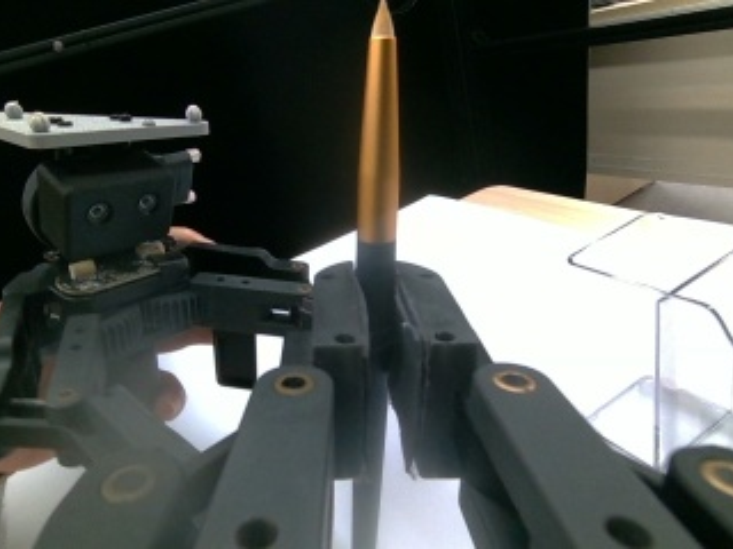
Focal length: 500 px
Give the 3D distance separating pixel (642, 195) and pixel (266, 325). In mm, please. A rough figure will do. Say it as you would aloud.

one thousand nine hundred seventy-two millimetres

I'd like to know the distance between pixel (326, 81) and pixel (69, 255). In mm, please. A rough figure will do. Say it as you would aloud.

one thousand one hundred ninety-one millimetres

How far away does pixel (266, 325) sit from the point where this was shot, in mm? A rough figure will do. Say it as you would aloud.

one hundred eighty-four millimetres

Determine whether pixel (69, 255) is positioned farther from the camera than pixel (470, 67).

no

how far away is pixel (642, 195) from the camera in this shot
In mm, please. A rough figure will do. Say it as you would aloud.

one thousand eight hundred forty-six millimetres

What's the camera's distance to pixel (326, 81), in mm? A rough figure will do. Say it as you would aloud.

one thousand two hundred fifty-nine millimetres

